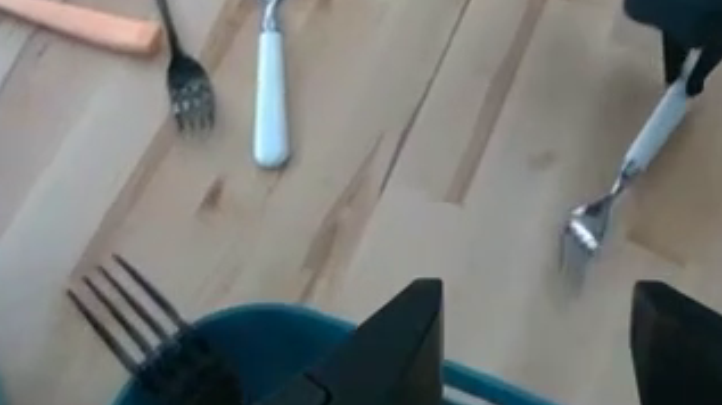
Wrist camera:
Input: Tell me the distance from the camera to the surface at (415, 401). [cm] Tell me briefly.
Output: Looks like 8.0 centimeters.
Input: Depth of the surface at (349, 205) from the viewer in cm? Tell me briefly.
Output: The surface at (349, 205) sits about 40.5 centimeters away.
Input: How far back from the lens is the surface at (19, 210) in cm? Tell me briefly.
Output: Estimated at 42.2 centimeters.
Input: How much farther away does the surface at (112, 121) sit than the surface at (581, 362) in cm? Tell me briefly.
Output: About 7.7 centimeters further away.
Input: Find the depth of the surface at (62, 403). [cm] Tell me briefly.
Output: Looks like 38.0 centimeters.
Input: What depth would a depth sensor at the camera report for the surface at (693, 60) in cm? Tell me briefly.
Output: The camera is 34.3 centimeters from the surface at (693, 60).
